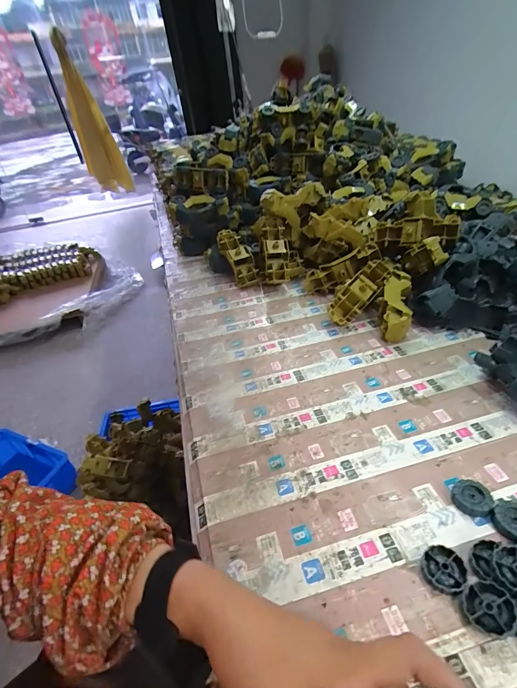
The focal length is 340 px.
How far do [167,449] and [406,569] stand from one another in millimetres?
863

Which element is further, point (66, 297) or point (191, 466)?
point (66, 297)

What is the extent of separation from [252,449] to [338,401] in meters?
0.15

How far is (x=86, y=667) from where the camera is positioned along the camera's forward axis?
25.0cm

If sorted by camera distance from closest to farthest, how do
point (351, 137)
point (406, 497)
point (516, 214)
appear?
point (406, 497), point (516, 214), point (351, 137)

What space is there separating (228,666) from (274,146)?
122.6 centimetres

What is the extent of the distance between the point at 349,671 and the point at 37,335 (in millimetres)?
2510

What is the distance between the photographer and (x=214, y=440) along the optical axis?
19.38 inches

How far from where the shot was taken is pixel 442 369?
0.56 m

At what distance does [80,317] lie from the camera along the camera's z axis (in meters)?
2.20

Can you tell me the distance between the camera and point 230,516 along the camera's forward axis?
39.9 cm

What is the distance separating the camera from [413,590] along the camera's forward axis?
1.060ft

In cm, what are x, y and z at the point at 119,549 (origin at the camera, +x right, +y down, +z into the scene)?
(-10.5, 15.6, 25.9)

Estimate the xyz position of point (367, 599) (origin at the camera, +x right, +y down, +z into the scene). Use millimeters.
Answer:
(102, 240, 321)

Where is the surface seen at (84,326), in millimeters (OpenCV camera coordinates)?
(-1113, -112, 2191)

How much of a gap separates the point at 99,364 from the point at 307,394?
183.6 cm

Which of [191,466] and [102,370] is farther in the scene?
[102,370]

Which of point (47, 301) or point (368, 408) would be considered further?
point (47, 301)

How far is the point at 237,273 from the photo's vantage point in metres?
0.89

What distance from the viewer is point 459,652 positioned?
286mm

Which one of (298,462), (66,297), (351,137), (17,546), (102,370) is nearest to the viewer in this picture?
(17,546)

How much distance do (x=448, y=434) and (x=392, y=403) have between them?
0.276 ft

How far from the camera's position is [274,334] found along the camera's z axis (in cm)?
69.4
